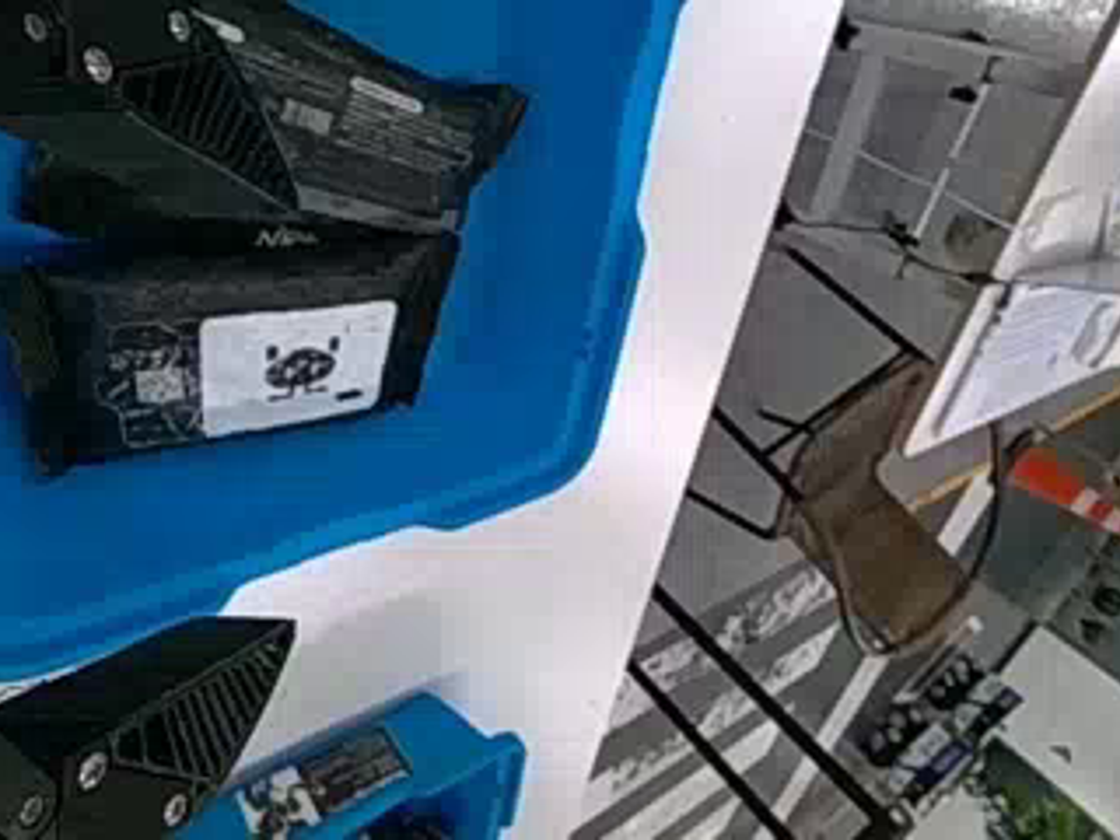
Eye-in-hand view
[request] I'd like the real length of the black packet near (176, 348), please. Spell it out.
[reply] six inches
